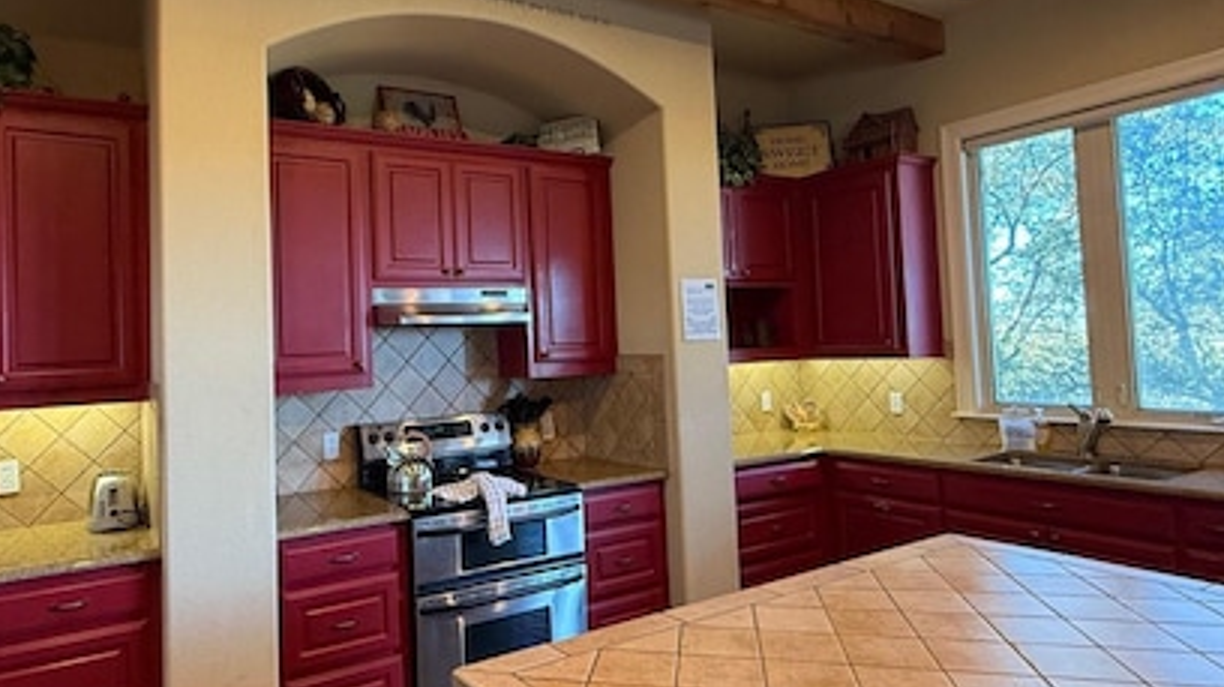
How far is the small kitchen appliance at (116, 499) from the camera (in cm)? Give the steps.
Endpoints: (115, 472), (115, 532)
Actual size ≈ 20.0 cm
Size in the image = 532 - 472 = 60 px
Focal length ≈ 790 px
Depth = focal length · actual size / size in the image = 790 · 20.0 / 60 = 263.3 cm
